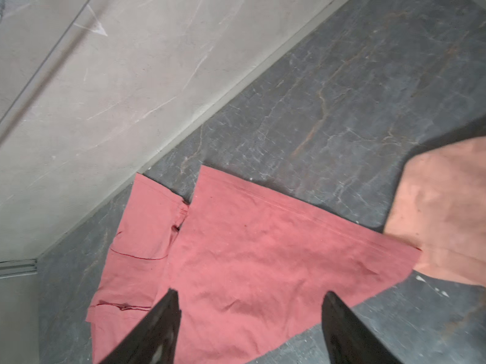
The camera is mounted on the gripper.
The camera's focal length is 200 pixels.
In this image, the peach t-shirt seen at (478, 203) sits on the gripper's right.
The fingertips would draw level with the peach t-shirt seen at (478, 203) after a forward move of 4.1 in.
